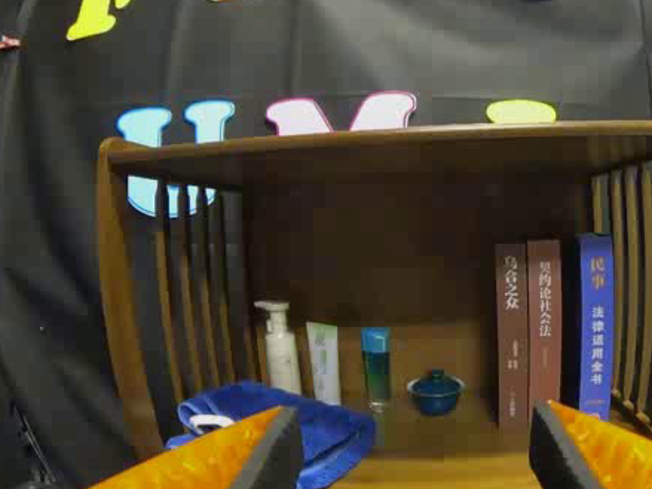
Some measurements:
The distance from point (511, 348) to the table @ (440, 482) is 0.20 meters.
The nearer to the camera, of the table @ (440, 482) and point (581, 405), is the table @ (440, 482).
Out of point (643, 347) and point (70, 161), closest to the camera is point (643, 347).
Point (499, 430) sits 0.53 meters from the camera.
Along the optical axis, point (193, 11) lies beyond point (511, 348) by 0.63 meters.
